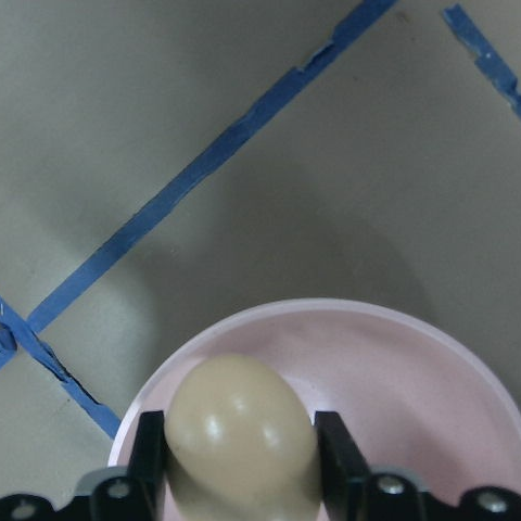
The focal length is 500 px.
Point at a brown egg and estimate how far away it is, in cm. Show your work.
Location: (241, 436)
Endpoints: (166, 437), (315, 437)
Size in the image = 315 - 166 = 149 px
True size ≈ 4.3 cm
Distance = focal length * true size / size in the image = 500 * 4.3 / 149 = 14.4 cm
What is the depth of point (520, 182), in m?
0.224
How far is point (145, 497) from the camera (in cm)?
11.3
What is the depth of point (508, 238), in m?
0.228
